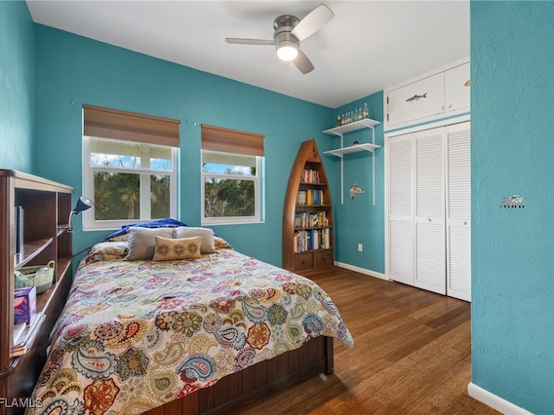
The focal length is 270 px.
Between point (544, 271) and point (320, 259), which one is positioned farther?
point (320, 259)

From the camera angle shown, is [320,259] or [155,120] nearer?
[155,120]

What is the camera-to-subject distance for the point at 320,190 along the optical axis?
4.37m

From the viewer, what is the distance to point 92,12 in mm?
2349

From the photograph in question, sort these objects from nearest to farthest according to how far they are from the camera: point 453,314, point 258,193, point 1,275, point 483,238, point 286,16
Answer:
point 1,275 → point 483,238 → point 286,16 → point 453,314 → point 258,193

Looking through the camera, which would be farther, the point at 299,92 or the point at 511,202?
the point at 299,92

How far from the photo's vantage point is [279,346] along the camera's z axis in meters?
1.53

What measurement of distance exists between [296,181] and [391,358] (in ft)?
8.39

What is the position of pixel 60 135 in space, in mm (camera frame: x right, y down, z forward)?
(-2090, -696, 2682)

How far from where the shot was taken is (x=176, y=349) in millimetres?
1273

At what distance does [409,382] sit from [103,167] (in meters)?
3.36

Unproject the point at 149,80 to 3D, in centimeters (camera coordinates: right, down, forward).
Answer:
(-142, -143, 306)

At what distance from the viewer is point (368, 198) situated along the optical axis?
4.06 metres

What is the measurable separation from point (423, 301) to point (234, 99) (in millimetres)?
3439

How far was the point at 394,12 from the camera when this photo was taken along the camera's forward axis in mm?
2215

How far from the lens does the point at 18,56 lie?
1.99m

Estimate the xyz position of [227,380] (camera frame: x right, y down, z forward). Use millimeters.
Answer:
(-264, 937, 1459)

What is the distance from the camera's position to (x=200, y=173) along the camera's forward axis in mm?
3389

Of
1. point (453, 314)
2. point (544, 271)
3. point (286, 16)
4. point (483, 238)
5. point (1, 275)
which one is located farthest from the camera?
point (453, 314)

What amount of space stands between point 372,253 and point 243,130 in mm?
2625

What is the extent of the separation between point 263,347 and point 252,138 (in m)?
2.89

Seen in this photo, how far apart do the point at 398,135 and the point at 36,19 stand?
4.08 metres

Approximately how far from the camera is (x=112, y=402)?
43.9 inches
